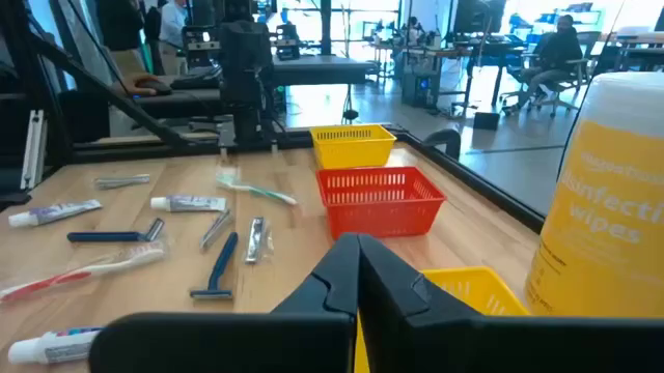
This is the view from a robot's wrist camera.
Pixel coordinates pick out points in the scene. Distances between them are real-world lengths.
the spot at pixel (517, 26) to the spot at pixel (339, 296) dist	5.1 metres
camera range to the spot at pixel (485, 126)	4.1 metres
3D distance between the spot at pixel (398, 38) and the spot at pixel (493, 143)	1.8 metres
